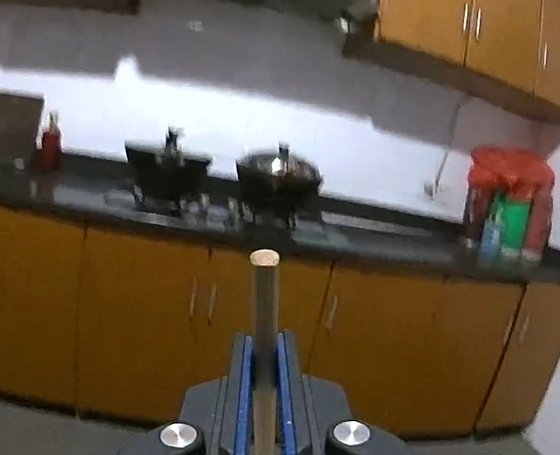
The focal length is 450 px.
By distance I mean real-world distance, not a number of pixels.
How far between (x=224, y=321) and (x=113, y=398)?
47.9 centimetres

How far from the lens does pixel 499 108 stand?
2.045 meters

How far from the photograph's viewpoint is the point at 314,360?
1474mm

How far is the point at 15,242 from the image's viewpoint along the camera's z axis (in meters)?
1.227

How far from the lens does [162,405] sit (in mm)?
1421

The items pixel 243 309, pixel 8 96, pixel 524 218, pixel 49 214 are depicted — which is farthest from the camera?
pixel 524 218

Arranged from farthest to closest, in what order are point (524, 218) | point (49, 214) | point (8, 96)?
1. point (524, 218)
2. point (8, 96)
3. point (49, 214)

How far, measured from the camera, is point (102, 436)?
1.342m

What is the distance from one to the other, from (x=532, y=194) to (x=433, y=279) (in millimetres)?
810

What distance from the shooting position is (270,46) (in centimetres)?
181.4

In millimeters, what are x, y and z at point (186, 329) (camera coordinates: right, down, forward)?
(-290, 318, 1378)

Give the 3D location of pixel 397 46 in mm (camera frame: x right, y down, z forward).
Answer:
(440, -672, 1559)

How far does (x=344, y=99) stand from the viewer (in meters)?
1.908

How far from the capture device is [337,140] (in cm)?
193.2

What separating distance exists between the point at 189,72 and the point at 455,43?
1.076 metres

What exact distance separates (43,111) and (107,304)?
36.93 inches

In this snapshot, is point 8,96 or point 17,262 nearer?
point 17,262

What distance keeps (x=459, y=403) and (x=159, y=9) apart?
79.88 inches

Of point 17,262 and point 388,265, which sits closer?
point 17,262

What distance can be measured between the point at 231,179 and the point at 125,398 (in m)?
0.949

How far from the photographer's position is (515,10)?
1.573 m

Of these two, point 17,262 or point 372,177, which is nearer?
point 17,262

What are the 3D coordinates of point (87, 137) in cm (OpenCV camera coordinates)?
(-79.6, -37.5, 174.3)
